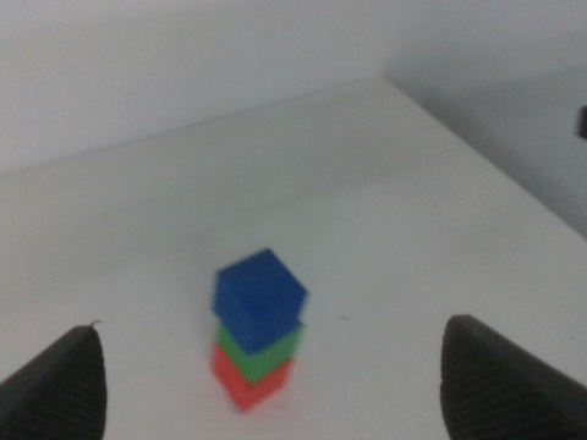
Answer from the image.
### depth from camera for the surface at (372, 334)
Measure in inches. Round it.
22 inches

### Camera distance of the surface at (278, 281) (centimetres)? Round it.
42 centimetres

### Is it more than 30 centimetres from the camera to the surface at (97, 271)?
yes

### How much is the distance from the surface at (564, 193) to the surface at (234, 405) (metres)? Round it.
0.69 metres

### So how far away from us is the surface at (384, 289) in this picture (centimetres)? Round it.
61 centimetres

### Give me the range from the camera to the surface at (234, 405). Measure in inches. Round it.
20 inches

